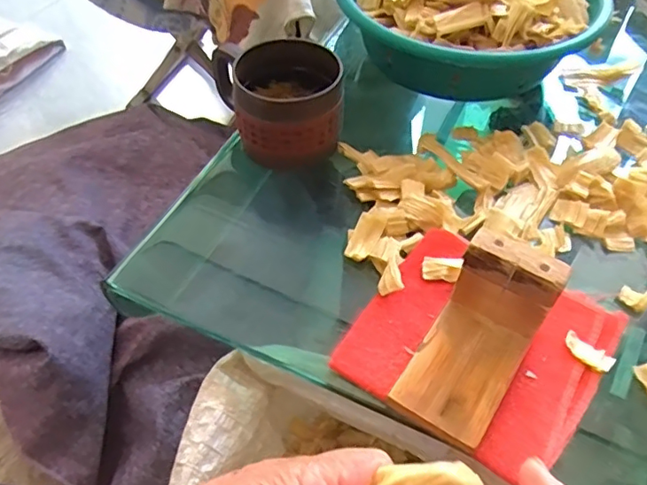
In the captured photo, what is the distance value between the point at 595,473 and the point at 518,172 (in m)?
0.36

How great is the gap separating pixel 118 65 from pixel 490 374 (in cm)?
128.7

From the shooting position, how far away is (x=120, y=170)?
0.74 m

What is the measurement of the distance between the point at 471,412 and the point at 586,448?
0.34 m

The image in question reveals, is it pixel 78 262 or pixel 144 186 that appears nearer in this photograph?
pixel 78 262

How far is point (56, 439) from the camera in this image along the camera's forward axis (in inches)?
22.79

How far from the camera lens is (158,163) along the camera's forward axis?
0.74 m

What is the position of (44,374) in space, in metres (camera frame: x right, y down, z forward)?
(-0.280, 0.133, 0.559)

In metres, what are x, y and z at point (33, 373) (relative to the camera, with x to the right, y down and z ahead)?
(-0.291, 0.131, 0.559)

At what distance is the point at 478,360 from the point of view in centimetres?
36.5

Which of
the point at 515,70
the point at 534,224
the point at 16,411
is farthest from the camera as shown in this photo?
the point at 16,411

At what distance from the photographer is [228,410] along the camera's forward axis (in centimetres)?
38.9

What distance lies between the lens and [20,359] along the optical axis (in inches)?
22.06

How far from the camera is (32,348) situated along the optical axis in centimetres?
56.0

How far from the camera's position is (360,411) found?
0.40 meters

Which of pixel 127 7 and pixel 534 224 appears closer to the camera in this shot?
pixel 534 224

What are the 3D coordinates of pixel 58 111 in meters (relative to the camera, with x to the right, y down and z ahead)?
(-0.621, -0.309, 1.306)

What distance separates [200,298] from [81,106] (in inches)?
34.92

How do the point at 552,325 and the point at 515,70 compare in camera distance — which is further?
the point at 515,70

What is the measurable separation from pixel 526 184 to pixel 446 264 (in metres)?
0.13

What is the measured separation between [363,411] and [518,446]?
4.30 inches

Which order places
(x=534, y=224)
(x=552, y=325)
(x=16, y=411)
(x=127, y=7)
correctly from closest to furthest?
(x=552, y=325) < (x=534, y=224) < (x=16, y=411) < (x=127, y=7)

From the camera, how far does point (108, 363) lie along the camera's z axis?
2.077ft
